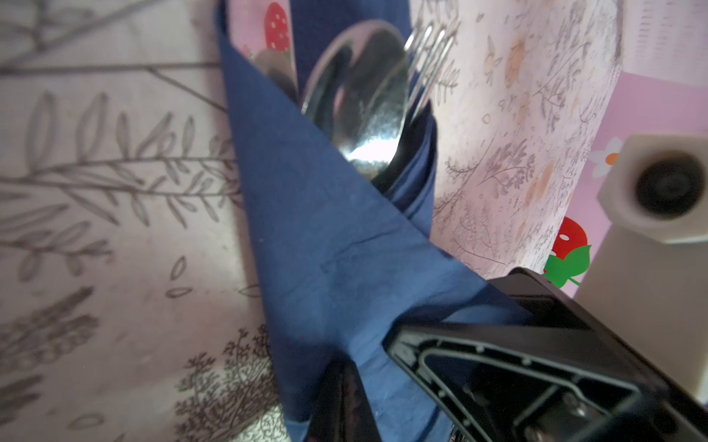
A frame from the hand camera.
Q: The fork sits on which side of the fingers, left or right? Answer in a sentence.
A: Relative to my fingers, the fork is on my right.
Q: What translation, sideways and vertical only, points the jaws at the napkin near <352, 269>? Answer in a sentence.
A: To face the napkin near <352, 269> head-on, the hand should translate 4 millimetres right and 41 millimetres up.
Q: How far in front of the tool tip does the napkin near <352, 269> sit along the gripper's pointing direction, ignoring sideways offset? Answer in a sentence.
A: Measured along the approach axis, the fingertips are short of the napkin near <352, 269> by 6 millimetres.
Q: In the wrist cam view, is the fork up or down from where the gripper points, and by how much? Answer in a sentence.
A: The vertical component of the fork's offset from the gripper axis, in the wrist image, is 90 millimetres up.
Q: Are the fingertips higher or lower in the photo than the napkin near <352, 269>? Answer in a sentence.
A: The fingertips are lower in the photo.
